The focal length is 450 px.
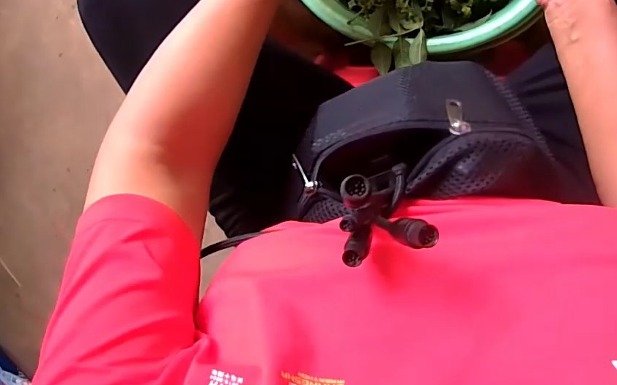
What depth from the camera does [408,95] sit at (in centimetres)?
30.9

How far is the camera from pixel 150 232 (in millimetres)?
235

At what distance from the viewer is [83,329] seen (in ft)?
0.64

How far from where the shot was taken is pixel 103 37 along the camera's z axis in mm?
373

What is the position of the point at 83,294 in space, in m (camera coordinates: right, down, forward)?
(-0.117, 0.054, 0.207)

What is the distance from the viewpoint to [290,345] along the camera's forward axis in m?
0.19

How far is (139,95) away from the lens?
0.913ft

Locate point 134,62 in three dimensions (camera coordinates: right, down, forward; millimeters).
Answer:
(-162, -113, 375)

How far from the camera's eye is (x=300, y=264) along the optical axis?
0.754ft

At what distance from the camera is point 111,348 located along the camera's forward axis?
0.616 ft

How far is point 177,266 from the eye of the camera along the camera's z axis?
24.1 cm

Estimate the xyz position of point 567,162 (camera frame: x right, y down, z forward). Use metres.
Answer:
(0.207, -0.021, 0.317)

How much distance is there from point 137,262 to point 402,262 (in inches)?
5.34
